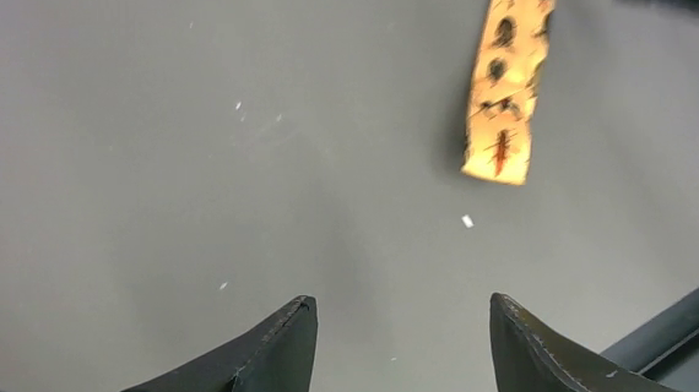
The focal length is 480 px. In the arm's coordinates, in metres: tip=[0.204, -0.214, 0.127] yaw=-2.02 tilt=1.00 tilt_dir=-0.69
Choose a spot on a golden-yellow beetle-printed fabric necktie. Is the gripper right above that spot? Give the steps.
Golden-yellow beetle-printed fabric necktie: at (513, 44)
Going straight down, the gripper lands at: (329, 298)
Error right in the image ≈ 0.108 m
Error up in the image ≈ 0.154 m
Image right, in the arm's axes = (cos(yaw), sin(yaw)) = (cos(-2.02), sin(-2.02)) = (-0.434, -0.901)
Image up, in the arm's axes = (-sin(yaw), cos(yaw)) = (0.901, -0.434)
Move = error right × image right + error up × image up = 0.108 × (-0.434, -0.901) + 0.154 × (0.901, -0.434) = (0.092, -0.164) m
Target = tip + move = (0.204, -0.214) + (0.092, -0.164) = (0.296, -0.378) m
Length of the move = √(0.092² + (-0.164)²) = 0.188 m
Lined up (within 0.02 m)? 0.188 ≥ 0.02, so no
